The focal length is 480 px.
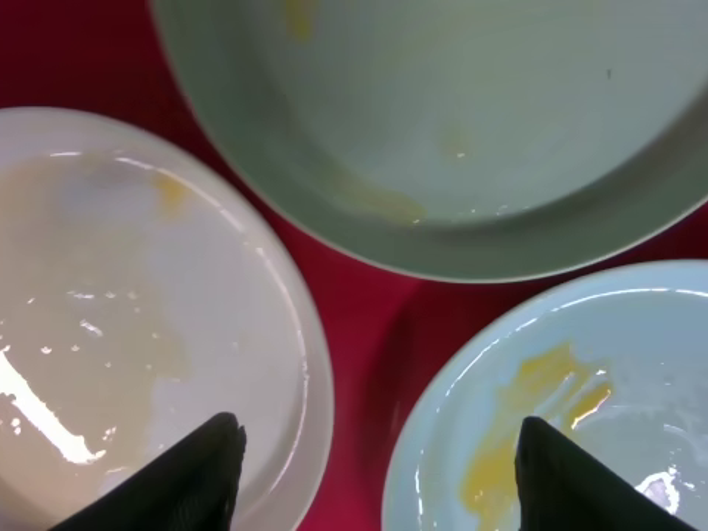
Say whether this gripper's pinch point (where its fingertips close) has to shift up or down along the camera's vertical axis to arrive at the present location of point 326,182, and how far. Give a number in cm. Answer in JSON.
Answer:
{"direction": "up", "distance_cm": 6.2}

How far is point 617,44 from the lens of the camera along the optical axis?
0.148m

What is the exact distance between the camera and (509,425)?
6.85 inches

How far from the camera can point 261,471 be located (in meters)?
0.194

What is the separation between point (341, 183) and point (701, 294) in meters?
0.125

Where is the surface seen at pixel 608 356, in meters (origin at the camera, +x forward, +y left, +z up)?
(0.165, -0.090, -0.032)

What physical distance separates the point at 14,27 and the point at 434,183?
15.9 centimetres

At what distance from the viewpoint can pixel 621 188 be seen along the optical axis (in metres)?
0.150

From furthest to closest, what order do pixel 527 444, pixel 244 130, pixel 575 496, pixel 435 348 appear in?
pixel 435 348
pixel 244 130
pixel 527 444
pixel 575 496

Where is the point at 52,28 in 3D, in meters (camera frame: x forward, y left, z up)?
(0.172, 0.106, 0.084)

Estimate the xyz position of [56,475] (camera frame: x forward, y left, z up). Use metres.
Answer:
(0.205, 0.124, -0.088)

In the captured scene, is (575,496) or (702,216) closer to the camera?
(575,496)

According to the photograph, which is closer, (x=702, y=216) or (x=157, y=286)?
(x=702, y=216)

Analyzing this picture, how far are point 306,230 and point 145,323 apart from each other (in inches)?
3.26

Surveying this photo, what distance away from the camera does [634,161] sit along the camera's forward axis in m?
0.151

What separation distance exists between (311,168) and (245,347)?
2.91 inches

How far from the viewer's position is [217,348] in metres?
0.187

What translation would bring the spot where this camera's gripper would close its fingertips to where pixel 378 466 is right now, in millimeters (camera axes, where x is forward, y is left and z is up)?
(91, -5, -44)

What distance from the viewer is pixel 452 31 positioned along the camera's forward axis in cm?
15.2

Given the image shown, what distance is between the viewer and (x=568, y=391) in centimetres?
17.0

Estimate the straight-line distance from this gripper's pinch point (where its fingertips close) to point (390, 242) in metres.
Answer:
0.077

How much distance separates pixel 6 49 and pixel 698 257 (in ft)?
0.835

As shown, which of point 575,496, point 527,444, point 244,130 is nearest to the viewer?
point 575,496

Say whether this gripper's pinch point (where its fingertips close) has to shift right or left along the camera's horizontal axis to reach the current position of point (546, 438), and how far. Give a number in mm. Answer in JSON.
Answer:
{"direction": "right", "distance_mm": 29}

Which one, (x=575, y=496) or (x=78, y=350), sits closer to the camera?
(x=575, y=496)

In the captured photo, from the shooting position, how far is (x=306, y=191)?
15.8cm

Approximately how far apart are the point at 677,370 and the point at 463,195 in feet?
0.325
